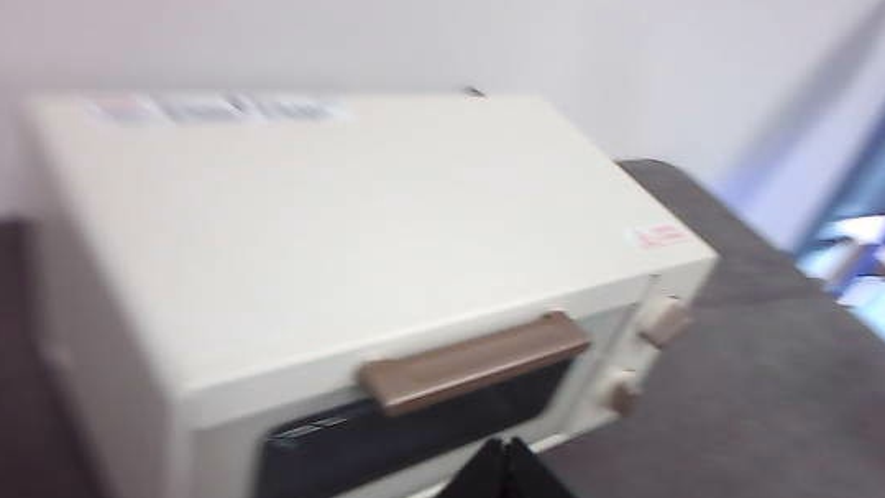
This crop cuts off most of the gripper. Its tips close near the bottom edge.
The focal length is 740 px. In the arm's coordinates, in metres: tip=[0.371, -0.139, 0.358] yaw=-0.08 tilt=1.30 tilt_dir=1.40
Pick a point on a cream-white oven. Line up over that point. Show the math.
Cream-white oven: at (306, 296)
Going straight down, the gripper lands: below the image
Offset right in the image ≈ -0.056 m
Offset up in the image ≈ 0.200 m
Image right, in the arm's axes = (cos(yaw), sin(yaw)) = (cos(-0.08), sin(-0.08)) = (0.997, -0.080)
Image up, in the arm's axes = (-sin(yaw), cos(yaw)) = (0.080, 0.997)
Move = offset right × image right + offset up × image up = -0.056 × (0.997, -0.080) + 0.200 × (0.080, 0.997) = (-0.040, 0.204) m
Target = tip + move = (0.371, -0.139) + (-0.040, 0.204) = (0.331, 0.065) m
Length of the move = √((-0.040)² + 0.204²) = 0.208 m
Already lined up (within 0.02 m)? 0.208 ≥ 0.02, so no
